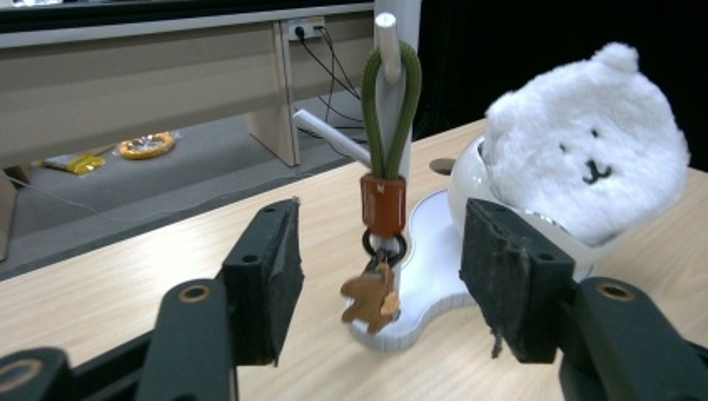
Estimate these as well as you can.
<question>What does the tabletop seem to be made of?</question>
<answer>It looks like light-coloured wood or a wood-grain laminate.</answer>
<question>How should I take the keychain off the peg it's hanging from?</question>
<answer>Grip the green cord loop, lift it clear of the peg's tip and slide it off gently.</answer>
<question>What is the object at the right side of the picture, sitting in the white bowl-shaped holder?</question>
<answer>A fluffy white plush toy</answer>
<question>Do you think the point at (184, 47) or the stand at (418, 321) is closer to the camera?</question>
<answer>The stand at (418, 321).</answer>
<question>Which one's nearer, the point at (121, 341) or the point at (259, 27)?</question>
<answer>The point at (121, 341).</answer>
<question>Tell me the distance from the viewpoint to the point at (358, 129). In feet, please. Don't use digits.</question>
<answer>Seven feet.</answer>
